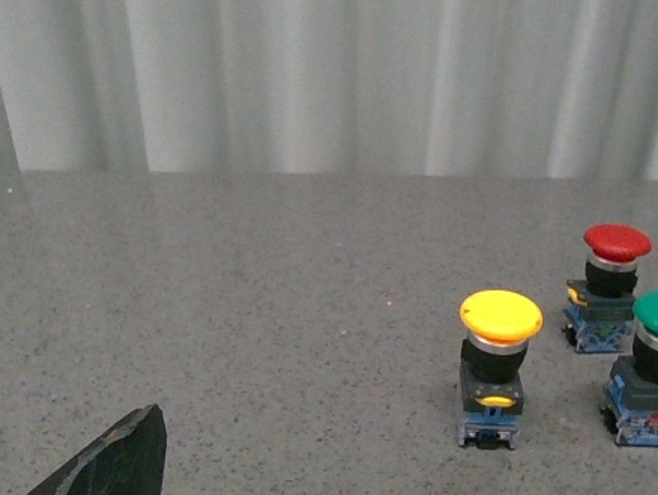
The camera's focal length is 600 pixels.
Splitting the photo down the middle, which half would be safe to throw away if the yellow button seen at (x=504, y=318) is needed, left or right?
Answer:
Left
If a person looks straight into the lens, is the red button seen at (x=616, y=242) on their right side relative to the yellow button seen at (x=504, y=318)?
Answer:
No
